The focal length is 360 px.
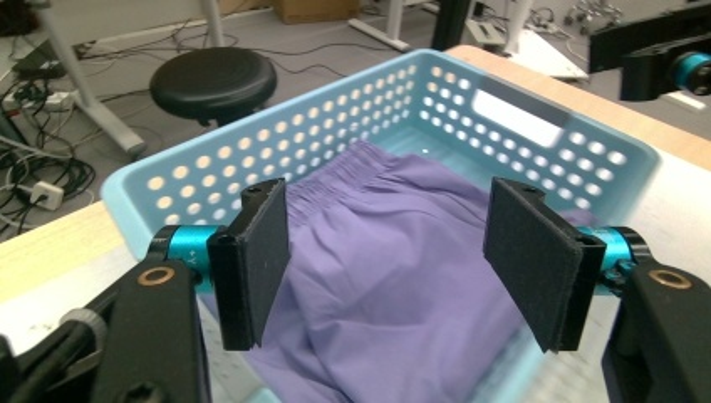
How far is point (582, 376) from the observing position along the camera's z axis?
0.721 feet

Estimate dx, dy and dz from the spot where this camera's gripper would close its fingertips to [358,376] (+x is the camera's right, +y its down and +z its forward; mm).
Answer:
(-8, 86, 77)

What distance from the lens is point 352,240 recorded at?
23.2 cm

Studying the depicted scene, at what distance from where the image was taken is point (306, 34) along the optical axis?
2199 mm

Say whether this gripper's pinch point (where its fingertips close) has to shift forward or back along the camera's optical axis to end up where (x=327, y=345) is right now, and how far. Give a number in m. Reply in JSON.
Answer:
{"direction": "forward", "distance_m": 0.085}

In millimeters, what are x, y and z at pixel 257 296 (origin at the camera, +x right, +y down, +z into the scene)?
(-22, 21, 81)

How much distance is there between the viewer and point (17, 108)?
4.521 ft

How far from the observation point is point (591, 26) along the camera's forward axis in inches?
113.49

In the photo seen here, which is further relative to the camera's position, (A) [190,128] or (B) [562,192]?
(A) [190,128]

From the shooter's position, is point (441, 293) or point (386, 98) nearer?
point (441, 293)

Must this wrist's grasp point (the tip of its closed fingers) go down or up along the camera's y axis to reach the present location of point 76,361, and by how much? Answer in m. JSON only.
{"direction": "down", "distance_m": 0.020}

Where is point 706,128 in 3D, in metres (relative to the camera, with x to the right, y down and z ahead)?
(1.819, -0.370, 1.860)

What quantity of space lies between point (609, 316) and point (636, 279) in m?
0.235

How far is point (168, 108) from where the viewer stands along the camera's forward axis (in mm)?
844

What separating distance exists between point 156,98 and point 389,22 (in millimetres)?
1647

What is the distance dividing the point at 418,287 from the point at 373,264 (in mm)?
32

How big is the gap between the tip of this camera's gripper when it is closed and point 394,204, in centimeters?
15.5

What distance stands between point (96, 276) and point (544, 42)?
268.6 cm

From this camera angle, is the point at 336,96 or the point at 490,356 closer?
the point at 490,356

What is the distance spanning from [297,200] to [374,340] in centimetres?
11.2

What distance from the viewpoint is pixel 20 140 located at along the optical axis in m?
1.221

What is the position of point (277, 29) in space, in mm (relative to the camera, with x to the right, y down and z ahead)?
(-467, -1045, 2214)

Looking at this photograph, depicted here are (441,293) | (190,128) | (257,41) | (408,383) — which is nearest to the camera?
(408,383)

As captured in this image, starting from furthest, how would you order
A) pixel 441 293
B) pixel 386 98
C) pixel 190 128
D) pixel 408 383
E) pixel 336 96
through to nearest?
pixel 190 128
pixel 386 98
pixel 336 96
pixel 441 293
pixel 408 383

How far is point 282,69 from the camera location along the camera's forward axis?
1.847 metres

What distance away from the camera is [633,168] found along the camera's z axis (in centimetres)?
25.8
